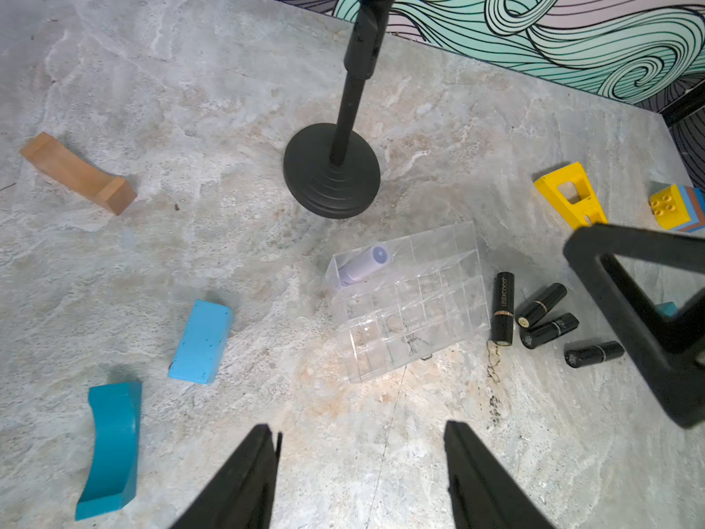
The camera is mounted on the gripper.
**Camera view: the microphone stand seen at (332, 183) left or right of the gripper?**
Left for the microphone stand seen at (332, 183).

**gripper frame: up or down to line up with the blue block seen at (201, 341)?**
It's down in the gripper's frame.

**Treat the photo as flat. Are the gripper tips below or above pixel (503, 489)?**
In the photo, the gripper tips are above pixel (503, 489).

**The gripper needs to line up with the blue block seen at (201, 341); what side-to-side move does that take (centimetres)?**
Looks like 12.4 centimetres left.

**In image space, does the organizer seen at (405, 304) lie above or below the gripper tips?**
In the photo, the organizer seen at (405, 304) is above the gripper tips.

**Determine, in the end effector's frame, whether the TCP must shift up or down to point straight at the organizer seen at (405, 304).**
Go down.

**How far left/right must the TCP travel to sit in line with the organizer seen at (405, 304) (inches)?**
Should be 1.9 inches right.

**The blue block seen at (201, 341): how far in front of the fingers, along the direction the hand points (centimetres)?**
Around 12.1 centimetres to go.

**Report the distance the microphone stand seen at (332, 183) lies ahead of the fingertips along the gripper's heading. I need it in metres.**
0.265 metres from the fingertips.

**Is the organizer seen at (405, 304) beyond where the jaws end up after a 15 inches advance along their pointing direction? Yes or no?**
no

